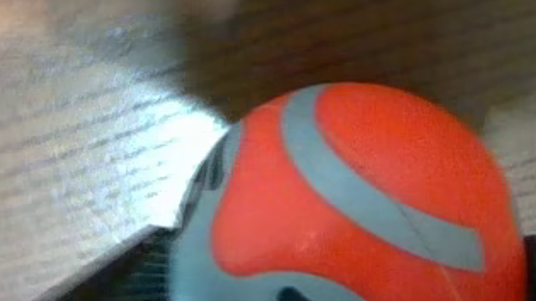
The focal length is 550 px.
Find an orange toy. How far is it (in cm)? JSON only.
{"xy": [351, 262], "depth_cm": 7.5}
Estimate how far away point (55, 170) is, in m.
0.125
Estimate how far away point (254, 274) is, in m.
0.076
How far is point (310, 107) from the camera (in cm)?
8.8
